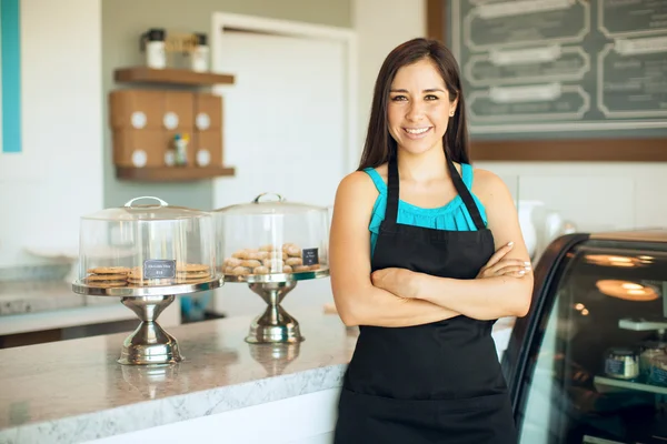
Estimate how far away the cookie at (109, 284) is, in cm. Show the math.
Opposite edges: (88, 285), (127, 284)
True size ≈ 9.1 cm
Size in the image = sqrt((127 - 88)^2 + (285 - 284)^2) = 39 px
Focal length ≈ 890 px
Distance = focal length * true size / size in the image = 890 * 9.1 / 39 = 207.7 cm
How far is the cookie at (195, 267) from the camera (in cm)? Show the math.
Opposite edges: (175, 267), (210, 268)
True size ≈ 8.3 cm
Size in the image = sqrt((210 - 175)^2 + (268 - 267)^2) = 35 px
Distance = focal length * true size / size in the image = 890 * 8.3 / 35 = 211.1 cm
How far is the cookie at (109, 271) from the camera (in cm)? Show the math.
Opposite edges: (87, 270), (130, 270)
True size ≈ 10.1 cm
Size in the image = 130 - 87 = 43 px
Distance = focal length * true size / size in the image = 890 * 10.1 / 43 = 209.0 cm
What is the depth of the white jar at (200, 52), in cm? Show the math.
Opposite edges: (199, 32), (199, 72)
True size ≈ 21.0 cm
Size in the image = 72 - 32 = 40 px
Distance = focal length * true size / size in the image = 890 * 21.0 / 40 = 467.2 cm
